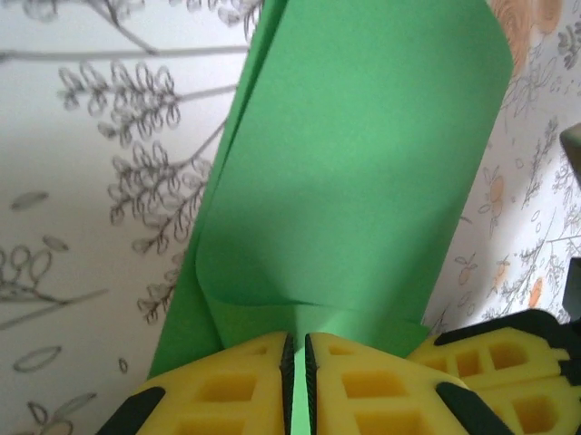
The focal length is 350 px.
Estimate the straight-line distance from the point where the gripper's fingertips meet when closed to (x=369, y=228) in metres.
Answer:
0.04

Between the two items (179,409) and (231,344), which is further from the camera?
(231,344)

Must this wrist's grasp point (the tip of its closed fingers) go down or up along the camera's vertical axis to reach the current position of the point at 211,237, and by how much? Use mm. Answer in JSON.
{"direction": "up", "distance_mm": 30}

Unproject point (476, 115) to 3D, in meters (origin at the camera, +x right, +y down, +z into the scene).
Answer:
(0.067, -0.038, 0.129)

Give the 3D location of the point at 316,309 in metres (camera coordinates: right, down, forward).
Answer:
(0.006, 0.026, 0.099)

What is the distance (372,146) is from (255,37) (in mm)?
44

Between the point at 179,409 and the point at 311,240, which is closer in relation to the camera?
the point at 179,409

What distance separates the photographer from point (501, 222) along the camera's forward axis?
16.9 centimetres

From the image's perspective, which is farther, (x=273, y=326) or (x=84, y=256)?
(x=273, y=326)

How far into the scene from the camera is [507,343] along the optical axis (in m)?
0.11

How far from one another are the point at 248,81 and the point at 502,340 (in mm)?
110

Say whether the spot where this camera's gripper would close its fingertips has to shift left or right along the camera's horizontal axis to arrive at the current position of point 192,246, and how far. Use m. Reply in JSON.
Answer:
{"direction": "left", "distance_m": 0.023}

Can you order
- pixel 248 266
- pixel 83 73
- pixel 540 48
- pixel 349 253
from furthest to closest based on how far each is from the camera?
pixel 540 48 → pixel 349 253 → pixel 248 266 → pixel 83 73

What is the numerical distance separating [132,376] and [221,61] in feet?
0.22

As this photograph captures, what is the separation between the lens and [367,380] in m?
0.07

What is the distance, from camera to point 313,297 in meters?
0.10

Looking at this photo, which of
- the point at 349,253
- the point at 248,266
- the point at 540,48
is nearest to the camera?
the point at 248,266

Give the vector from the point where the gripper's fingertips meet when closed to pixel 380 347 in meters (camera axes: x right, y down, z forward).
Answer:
(0.028, 0.011, 0.028)

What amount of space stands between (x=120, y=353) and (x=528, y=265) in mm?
219

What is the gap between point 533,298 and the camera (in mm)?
221

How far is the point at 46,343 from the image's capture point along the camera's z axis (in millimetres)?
60

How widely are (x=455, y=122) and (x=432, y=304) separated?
0.07m

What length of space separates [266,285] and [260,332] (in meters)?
0.01

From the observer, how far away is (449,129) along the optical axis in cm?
12.1

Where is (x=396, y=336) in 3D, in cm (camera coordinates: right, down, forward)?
(3.7, 4.3, 12.6)

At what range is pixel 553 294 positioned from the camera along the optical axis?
0.812 feet

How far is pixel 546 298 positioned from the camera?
24.0 centimetres
